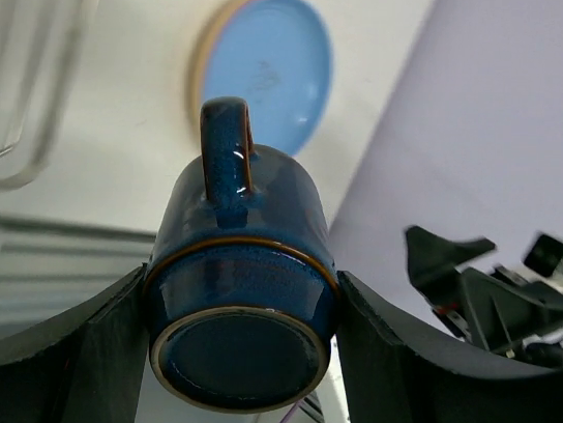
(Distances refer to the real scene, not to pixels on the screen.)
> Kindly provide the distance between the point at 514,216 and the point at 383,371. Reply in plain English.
Straight-line distance, the point at 514,216 to the point at 383,371: 30.6 inches.
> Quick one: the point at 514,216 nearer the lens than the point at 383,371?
No.
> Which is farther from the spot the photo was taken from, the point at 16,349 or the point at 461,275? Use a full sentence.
Of the point at 16,349 and the point at 461,275, the one with the larger depth is the point at 461,275.
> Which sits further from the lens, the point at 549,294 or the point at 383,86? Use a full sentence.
Between the point at 383,86 and the point at 549,294, the one lying at greater depth is the point at 383,86.
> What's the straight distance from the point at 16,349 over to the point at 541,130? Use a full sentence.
The 3D distance between the point at 16,349 and the point at 541,130 comes to 34.1 inches.
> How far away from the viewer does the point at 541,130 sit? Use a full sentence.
In this image, the depth of the point at 541,130 is roughly 29.4 inches.
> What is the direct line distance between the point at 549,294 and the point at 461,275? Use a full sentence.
The real-world distance between the point at 549,294 and the point at 461,275 is approximately 4.1 inches.
